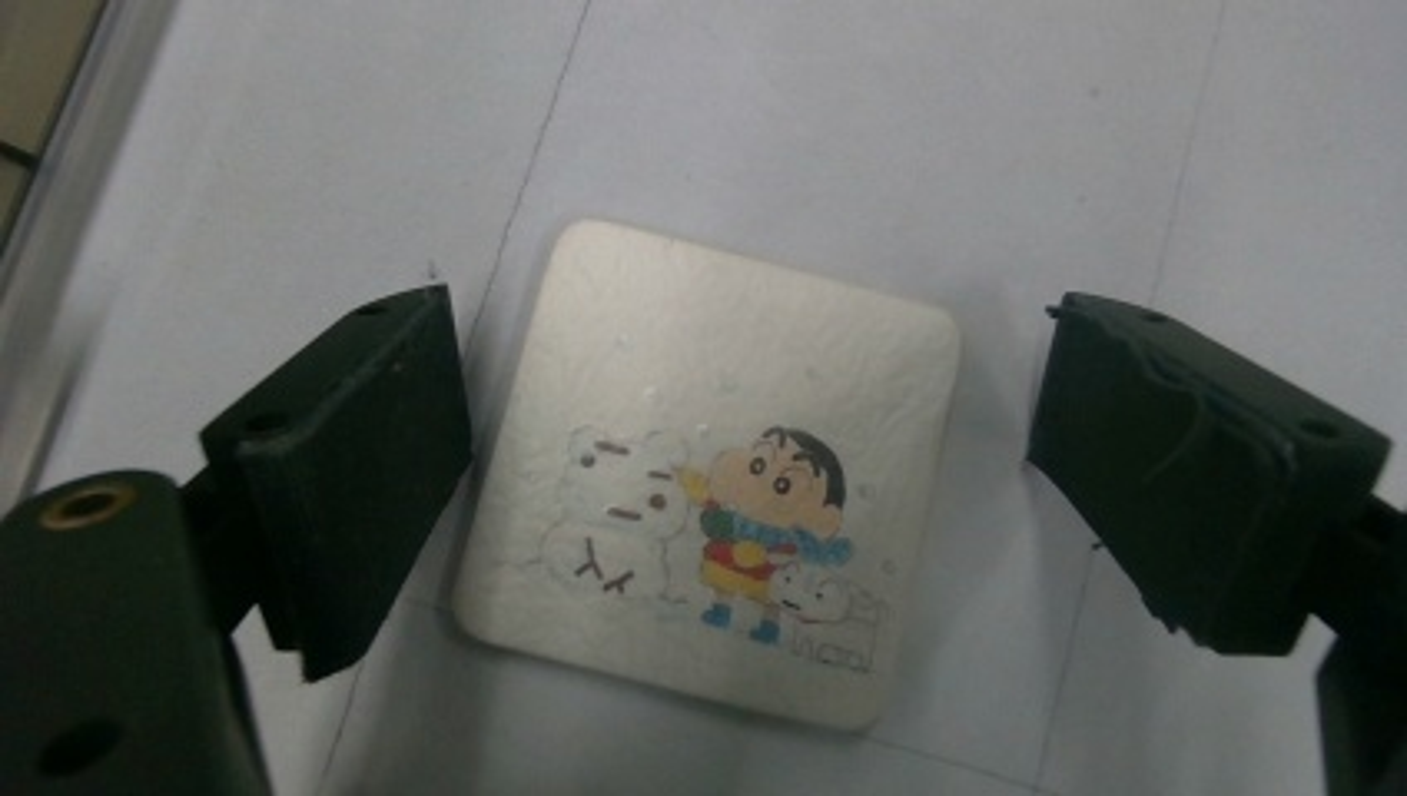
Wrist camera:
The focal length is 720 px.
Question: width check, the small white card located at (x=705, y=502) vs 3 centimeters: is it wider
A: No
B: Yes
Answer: B: Yes

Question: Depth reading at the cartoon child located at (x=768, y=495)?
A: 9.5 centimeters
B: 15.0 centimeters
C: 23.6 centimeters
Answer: A: 9.5 centimeters

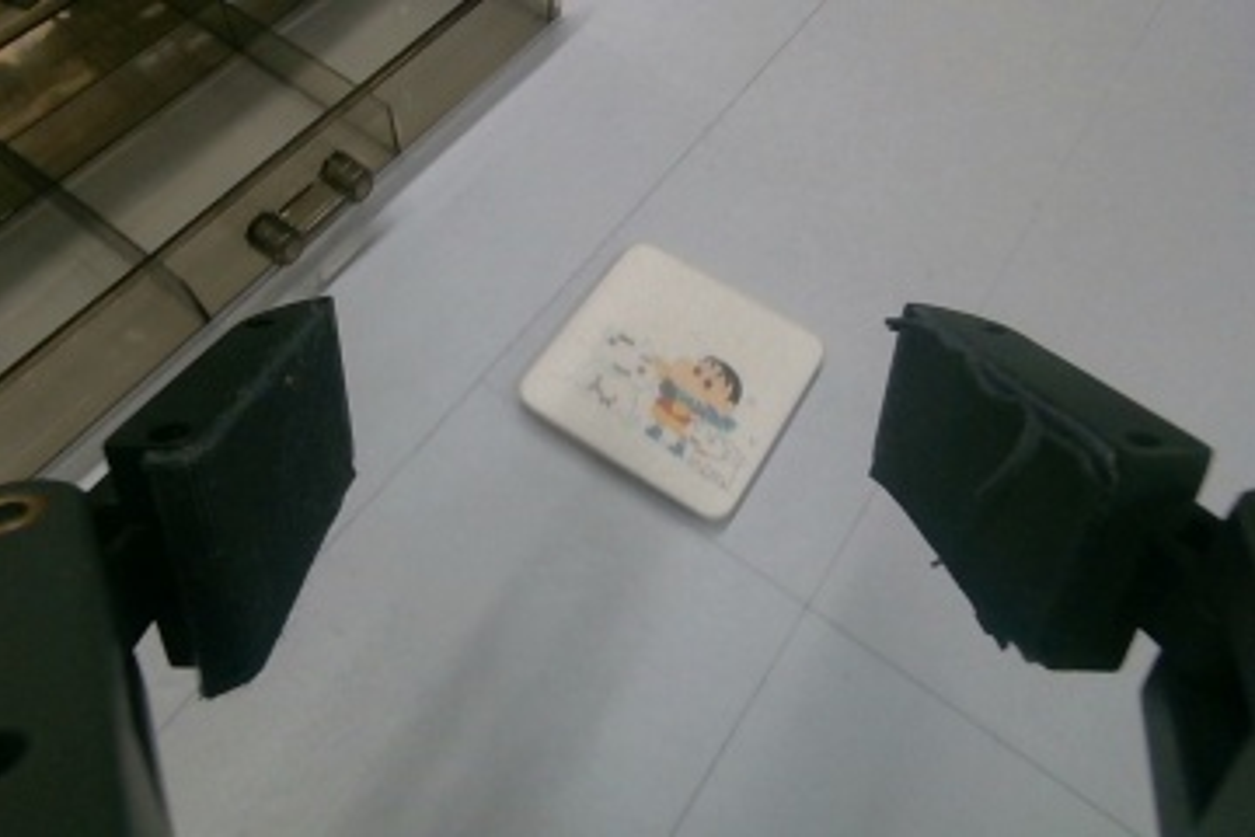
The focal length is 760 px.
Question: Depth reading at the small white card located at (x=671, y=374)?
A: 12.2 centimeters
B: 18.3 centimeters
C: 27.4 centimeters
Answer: B: 18.3 centimeters

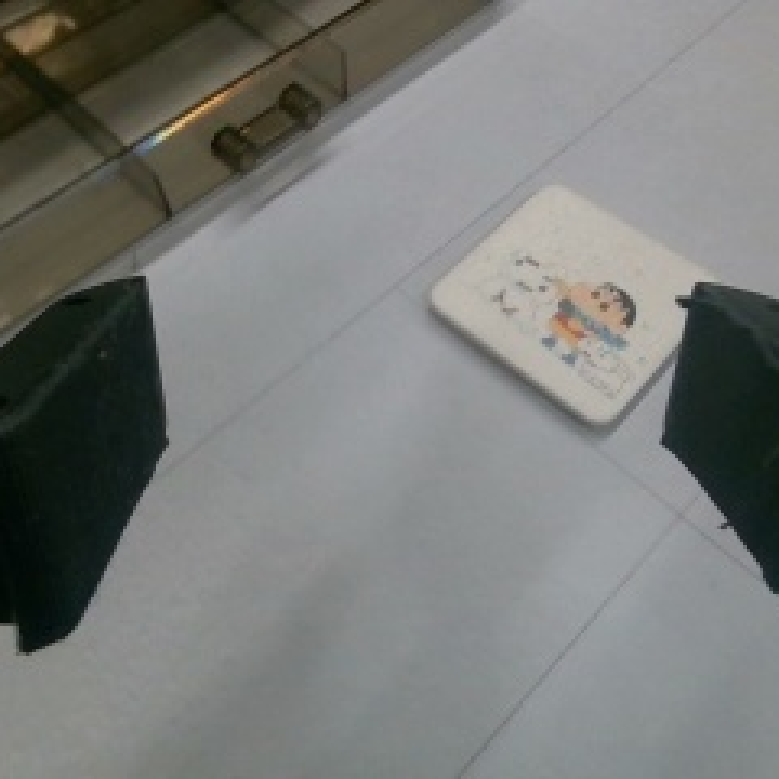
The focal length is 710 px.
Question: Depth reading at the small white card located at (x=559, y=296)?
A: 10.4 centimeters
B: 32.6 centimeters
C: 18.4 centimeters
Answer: C: 18.4 centimeters

